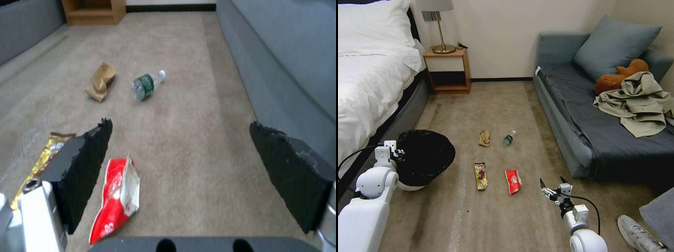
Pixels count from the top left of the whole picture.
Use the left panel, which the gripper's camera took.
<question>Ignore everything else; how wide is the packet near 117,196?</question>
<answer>Around 8.7 centimeters, I'd say.</answer>
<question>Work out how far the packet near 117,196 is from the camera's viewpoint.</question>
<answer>36.3 centimeters from the camera.</answer>
